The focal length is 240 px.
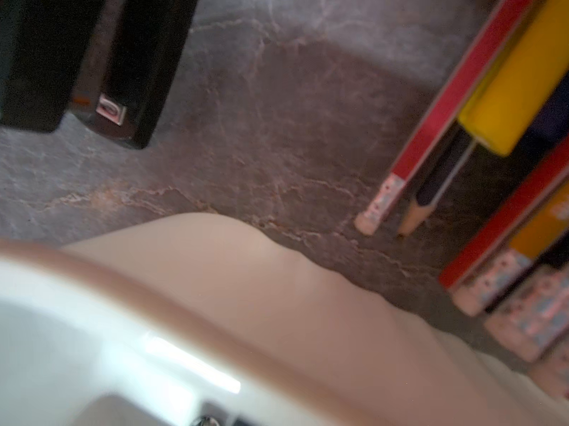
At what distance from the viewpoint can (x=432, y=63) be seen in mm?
73

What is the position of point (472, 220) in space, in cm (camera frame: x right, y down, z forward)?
(6.6, 0.2, 8.0)

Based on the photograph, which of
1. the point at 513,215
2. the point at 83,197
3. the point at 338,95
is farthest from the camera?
the point at 83,197

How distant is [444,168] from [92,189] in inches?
5.24

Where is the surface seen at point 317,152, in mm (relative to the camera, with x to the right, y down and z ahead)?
(12, -21, 85)

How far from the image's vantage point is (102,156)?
0.102 m

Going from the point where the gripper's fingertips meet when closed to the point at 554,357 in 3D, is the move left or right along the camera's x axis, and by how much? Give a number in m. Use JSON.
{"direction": "right", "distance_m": 0.056}

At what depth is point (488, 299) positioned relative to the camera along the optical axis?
58 mm

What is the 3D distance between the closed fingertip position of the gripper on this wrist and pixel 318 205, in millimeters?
53

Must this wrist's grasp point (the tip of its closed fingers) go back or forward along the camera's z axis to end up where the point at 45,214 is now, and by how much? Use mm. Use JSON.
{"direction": "forward", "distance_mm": 18}

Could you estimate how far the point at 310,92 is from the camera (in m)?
0.082

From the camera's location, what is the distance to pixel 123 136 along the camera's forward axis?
8.9cm

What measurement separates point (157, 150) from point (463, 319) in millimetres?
133

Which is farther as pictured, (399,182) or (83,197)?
(83,197)

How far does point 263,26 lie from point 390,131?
5.4 centimetres

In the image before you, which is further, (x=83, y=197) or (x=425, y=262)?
(x=83, y=197)

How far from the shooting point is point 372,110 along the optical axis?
0.261 feet

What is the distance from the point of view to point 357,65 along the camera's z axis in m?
0.078

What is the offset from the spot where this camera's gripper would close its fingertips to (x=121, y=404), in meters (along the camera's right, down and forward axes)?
(-0.088, 0.040, 0.032)

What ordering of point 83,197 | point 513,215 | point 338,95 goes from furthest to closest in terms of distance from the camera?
point 83,197 → point 338,95 → point 513,215

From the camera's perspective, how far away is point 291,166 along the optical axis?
0.290ft

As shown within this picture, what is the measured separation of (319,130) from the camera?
8.4cm

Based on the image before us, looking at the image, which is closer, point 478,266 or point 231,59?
point 478,266

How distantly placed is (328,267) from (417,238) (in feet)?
0.113

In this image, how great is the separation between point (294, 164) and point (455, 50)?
6.1cm

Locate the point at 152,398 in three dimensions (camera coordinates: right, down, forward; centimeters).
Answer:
(-6.4, 8.5, 12.4)

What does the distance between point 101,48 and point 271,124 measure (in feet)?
0.178
